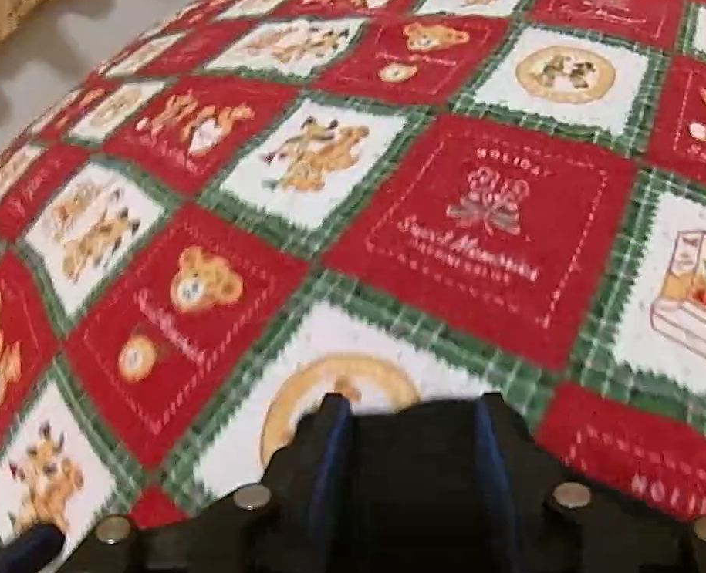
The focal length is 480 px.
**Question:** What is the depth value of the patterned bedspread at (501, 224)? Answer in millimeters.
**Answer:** 158

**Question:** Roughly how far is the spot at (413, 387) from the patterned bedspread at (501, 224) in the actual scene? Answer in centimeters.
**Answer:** 6.6

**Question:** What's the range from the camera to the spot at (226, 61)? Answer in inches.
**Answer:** 13.1

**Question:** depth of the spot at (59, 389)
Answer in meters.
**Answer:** 0.177

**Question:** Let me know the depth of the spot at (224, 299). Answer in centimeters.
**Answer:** 17.6

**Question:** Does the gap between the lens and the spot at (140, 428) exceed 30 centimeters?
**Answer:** No.

